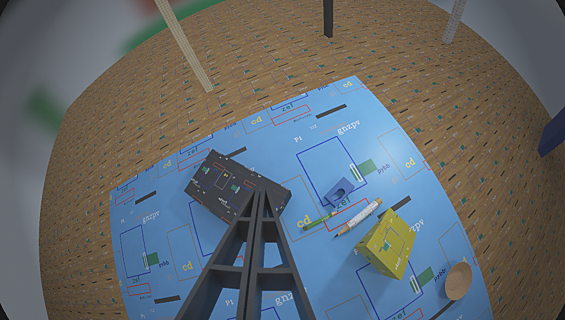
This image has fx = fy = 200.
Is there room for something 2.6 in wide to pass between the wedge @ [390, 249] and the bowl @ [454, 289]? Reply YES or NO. YES
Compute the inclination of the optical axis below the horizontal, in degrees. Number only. 63
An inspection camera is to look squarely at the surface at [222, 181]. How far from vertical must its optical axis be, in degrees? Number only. 0
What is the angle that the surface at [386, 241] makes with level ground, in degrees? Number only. 38
